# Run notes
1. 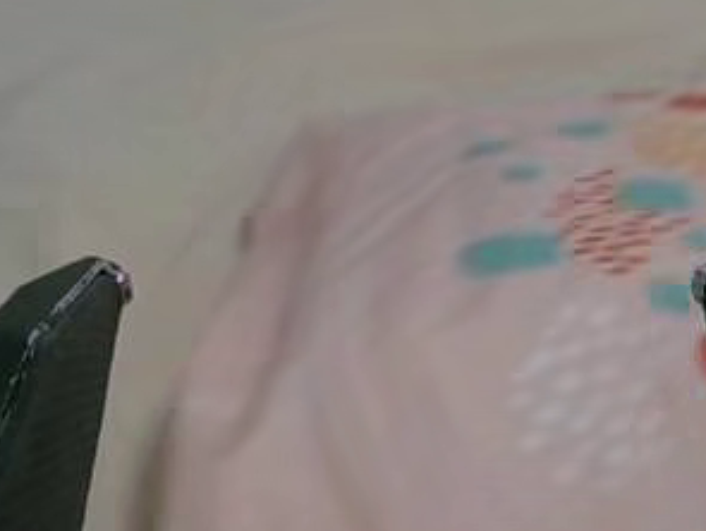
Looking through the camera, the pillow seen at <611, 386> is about 13.9 inches away.
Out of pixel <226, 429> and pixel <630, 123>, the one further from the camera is pixel <630, 123>.
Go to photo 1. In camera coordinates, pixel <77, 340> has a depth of 3.8 inches.
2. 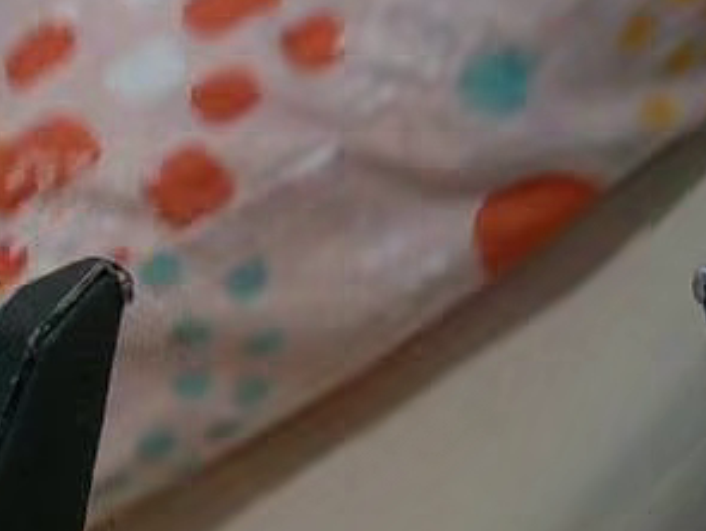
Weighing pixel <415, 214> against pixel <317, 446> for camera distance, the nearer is pixel <415, 214>.
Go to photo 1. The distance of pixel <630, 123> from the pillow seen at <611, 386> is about 5.4 inches.
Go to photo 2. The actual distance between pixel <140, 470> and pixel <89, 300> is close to 11.1 inches.
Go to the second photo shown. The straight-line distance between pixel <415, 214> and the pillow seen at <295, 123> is 2.2 inches.
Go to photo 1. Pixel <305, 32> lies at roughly 29.9 inches from the camera.
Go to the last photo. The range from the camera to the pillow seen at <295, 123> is 13.4 inches.
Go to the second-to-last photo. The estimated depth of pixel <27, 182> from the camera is 25.5 inches.
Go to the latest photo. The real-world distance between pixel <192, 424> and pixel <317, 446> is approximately 2.6 inches.
